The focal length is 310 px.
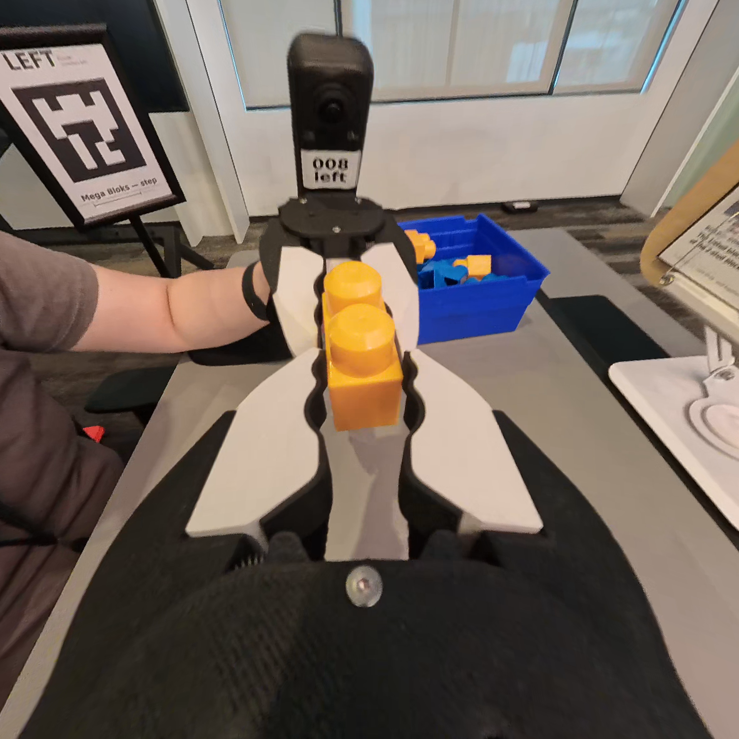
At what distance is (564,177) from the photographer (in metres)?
2.677

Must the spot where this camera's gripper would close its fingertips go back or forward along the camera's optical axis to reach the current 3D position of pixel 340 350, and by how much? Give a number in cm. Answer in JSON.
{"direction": "back", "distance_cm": 2.8}

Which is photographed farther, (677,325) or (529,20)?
(529,20)

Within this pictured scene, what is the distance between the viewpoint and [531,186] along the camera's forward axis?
270.6 cm

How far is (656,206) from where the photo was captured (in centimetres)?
252.0

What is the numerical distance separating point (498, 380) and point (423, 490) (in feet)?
1.225

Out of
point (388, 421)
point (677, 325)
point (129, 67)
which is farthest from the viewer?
point (129, 67)

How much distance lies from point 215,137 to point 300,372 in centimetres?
274.6

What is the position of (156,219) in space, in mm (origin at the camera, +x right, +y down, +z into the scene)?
(-1779, -1251, 2593)

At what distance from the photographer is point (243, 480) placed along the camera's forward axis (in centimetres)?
7.2

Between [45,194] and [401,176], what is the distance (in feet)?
8.776

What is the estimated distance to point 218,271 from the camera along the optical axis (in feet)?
1.237

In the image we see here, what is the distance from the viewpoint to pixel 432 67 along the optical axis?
2.168 m

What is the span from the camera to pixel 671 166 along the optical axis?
93.50 inches

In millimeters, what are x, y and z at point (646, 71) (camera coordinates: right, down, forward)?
(2042, -2195, 2286)

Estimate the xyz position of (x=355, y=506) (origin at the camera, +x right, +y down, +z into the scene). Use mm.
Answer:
(-13, 134, 303)

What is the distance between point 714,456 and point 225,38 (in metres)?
2.973

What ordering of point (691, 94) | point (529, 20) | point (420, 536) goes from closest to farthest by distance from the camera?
1. point (420, 536)
2. point (529, 20)
3. point (691, 94)

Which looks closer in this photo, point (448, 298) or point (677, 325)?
point (448, 298)

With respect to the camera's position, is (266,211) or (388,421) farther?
(266,211)

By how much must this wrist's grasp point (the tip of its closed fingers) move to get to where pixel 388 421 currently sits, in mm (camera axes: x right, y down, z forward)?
(11, 31, 2)

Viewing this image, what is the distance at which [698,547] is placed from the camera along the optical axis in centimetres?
26.9

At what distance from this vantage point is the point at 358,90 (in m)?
0.166

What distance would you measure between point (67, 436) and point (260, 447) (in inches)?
16.57

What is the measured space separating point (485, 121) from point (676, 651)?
10.027 ft

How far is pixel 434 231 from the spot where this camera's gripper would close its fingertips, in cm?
47.4

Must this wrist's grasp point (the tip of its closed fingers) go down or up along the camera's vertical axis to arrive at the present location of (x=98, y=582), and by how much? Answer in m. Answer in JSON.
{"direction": "down", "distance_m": 0.044}
